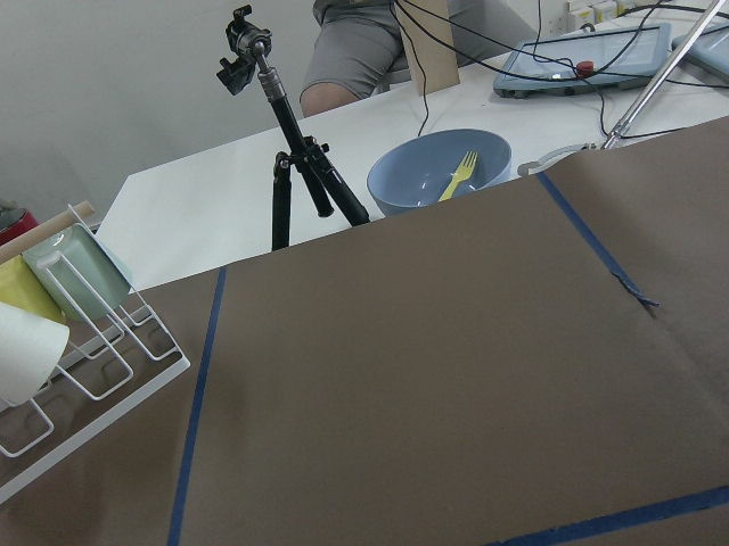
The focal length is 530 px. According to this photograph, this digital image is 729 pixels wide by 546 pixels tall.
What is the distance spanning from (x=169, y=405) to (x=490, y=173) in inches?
19.97

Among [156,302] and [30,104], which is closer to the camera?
[156,302]

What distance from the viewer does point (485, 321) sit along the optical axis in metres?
0.469

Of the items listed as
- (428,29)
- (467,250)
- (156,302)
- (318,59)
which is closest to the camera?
(467,250)

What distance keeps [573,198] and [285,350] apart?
340 mm

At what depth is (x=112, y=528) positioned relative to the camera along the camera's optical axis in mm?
416

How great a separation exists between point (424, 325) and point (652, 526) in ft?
0.762

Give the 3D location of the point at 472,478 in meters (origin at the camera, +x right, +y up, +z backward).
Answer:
(0.074, -0.140, -0.365)

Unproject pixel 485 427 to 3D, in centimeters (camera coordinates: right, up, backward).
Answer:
(8.9, -11.2, -39.1)

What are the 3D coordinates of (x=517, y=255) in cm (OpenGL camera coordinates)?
(15.0, 2.0, -52.1)

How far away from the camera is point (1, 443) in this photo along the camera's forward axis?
0.523 m

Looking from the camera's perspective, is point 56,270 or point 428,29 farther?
point 428,29

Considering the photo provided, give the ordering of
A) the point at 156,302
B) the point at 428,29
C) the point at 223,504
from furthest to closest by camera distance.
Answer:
the point at 428,29 → the point at 156,302 → the point at 223,504

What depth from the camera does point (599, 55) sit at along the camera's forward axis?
0.982 metres

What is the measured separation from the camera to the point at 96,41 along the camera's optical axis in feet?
7.046

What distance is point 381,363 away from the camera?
1.528 feet

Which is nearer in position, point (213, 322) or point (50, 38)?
point (213, 322)

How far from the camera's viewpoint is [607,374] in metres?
0.396

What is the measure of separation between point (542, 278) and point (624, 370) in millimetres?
121

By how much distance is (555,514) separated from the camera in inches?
13.07

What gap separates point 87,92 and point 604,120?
2179 millimetres

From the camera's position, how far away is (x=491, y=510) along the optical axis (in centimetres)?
34.5

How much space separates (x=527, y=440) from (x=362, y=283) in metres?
0.243
